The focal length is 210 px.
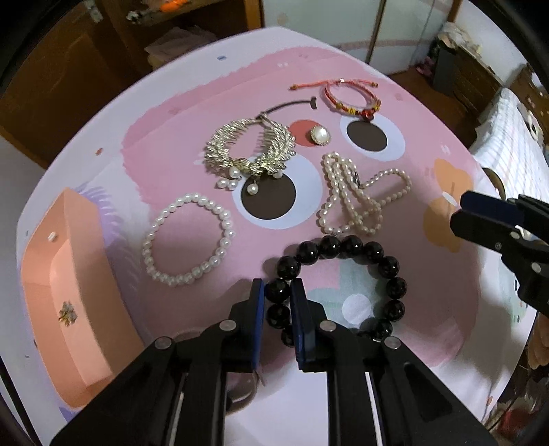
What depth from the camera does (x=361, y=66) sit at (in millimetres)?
206

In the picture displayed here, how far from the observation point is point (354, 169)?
155 mm

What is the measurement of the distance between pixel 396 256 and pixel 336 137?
112mm

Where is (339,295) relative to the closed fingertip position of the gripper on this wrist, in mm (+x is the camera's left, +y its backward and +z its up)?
(-44, -1, -7)

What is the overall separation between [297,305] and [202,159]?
14.1 centimetres

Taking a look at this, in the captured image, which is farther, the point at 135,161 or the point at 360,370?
the point at 135,161

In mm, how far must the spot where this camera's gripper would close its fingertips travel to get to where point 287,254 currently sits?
25

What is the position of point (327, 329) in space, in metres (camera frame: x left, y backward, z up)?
(-0.021, -0.075, -0.038)

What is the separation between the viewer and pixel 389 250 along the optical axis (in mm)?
138

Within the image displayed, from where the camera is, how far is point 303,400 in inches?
4.39

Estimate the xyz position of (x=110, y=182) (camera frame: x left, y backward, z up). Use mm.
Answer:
(172, -170, 54)

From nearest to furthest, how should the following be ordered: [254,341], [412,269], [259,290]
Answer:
[254,341] → [259,290] → [412,269]

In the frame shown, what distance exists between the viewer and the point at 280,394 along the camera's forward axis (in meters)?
0.114

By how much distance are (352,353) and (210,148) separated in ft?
0.552

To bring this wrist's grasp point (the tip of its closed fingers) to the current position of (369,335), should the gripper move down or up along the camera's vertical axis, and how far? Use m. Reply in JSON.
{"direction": "down", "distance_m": 0.033}

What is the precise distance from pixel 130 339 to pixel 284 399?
119mm

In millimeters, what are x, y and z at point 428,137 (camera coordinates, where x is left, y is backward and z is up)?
(-170, -167, 105)

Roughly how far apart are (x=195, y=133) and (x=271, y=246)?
0.132m

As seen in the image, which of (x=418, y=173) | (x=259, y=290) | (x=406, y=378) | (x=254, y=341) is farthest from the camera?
(x=418, y=173)

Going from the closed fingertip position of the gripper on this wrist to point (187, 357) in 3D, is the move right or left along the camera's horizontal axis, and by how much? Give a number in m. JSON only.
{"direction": "left", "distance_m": 0.032}

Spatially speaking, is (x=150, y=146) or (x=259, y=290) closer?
(x=259, y=290)

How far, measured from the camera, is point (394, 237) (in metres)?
0.140

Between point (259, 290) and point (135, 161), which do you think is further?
point (135, 161)

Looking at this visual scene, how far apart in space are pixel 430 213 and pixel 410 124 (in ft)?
0.355

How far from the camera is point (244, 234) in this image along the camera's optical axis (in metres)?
0.147

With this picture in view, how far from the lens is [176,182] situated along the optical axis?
6.41 inches

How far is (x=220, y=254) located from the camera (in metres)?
0.142
